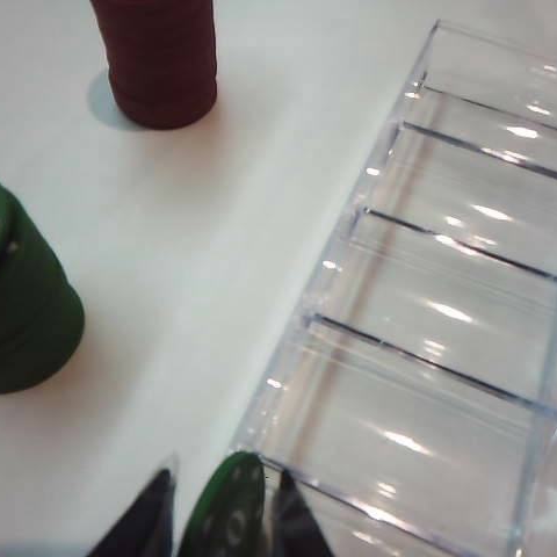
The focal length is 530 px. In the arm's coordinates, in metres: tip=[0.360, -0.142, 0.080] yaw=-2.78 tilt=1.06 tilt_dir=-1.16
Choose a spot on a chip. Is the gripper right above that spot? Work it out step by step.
Chip: at (228, 511)
Spot straight below the gripper: (231, 500)
Offset right in the picture ≈ -0.001 m
Offset up in the picture ≈ -0.002 m
Picture right, in the arm's axes = (cos(yaw), sin(yaw)) = (cos(-2.78), sin(-2.78)) = (-0.935, -0.354)
Picture up, in the arm's axes = (-sin(yaw), cos(yaw)) = (0.354, -0.935)
Move = offset right × picture right + offset up × picture up = -0.001 × (-0.935, -0.354) + (-0.002) × (0.354, -0.935) = (0.000, 0.002) m
New position = tip + move = (0.360, -0.142) + (0.000, 0.002) = (0.360, -0.140) m
Distance to move = √(0.000² + 0.002²) = 0.002 m
Lined up (within 0.02 m)? 0.002 < 0.02, so yes
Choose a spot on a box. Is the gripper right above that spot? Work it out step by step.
Box: at (475, 349)
Spot straight below the gripper: (231, 500)
Offset right in the picture ≈ 0.065 m
Offset up in the picture ≈ 0.049 m
Picture right, in the arm's axes = (cos(yaw), sin(yaw)) = (cos(-2.78), sin(-2.78)) = (-0.935, -0.354)
Picture up, in the arm's axes = (-sin(yaw), cos(yaw)) = (0.354, -0.935)
Move = offset right × picture right + offset up × picture up = 0.065 × (-0.935, -0.354) + 0.049 × (0.354, -0.935) = (-0.043, -0.069) m
New position = tip + move = (0.360, -0.142) + (-0.043, -0.069) = (0.317, -0.211) m
Distance to move = √((-0.043)² + (-0.069)²) = 0.081 m
Lined up (within 0.02 m)? 0.081 ≥ 0.02, so no
